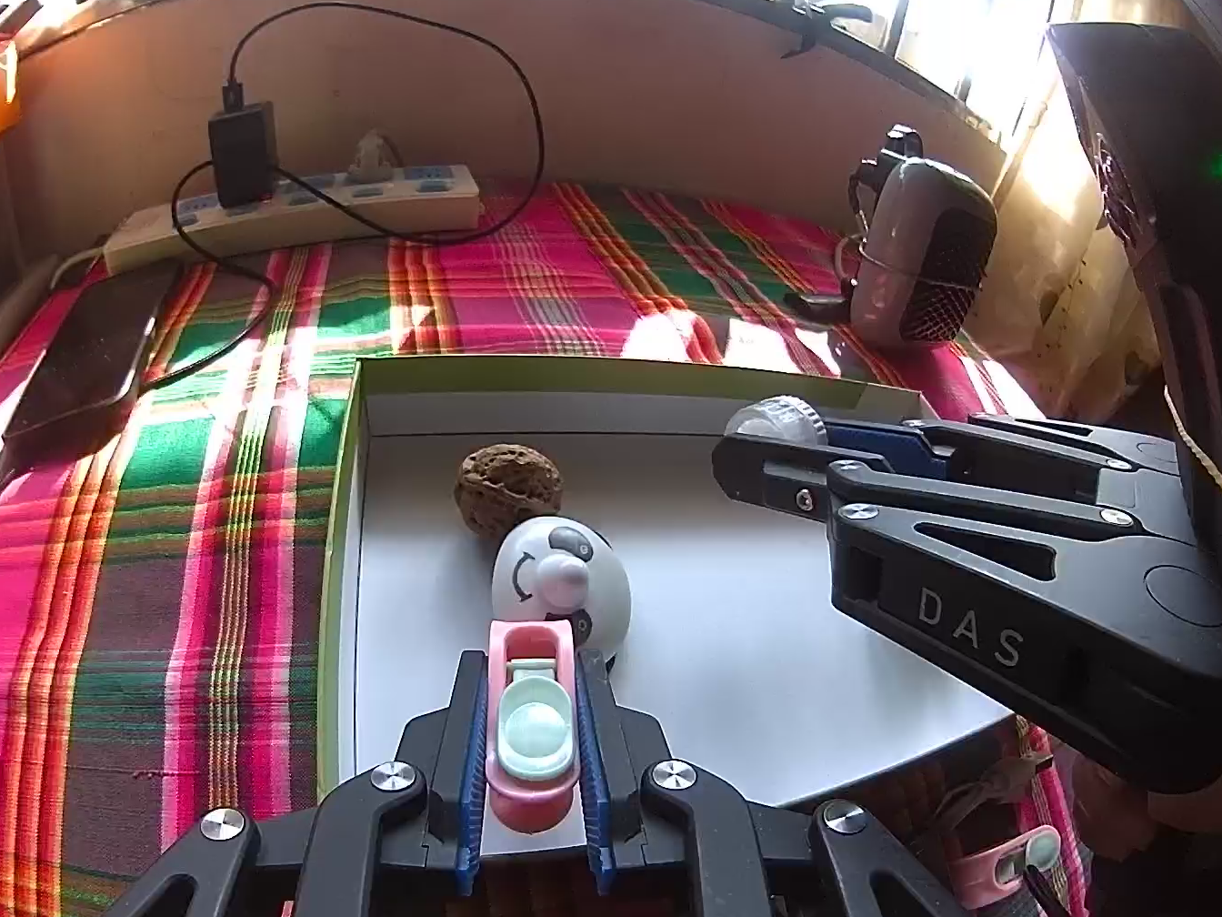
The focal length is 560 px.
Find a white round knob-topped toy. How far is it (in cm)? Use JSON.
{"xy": [555, 569], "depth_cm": 14.3}
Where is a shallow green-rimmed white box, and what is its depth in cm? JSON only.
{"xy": [767, 688], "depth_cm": 15.3}
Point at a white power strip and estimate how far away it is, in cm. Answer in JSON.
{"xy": [419, 199], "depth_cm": 29.8}
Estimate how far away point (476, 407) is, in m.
0.191
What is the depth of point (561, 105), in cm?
36.2
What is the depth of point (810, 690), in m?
0.153
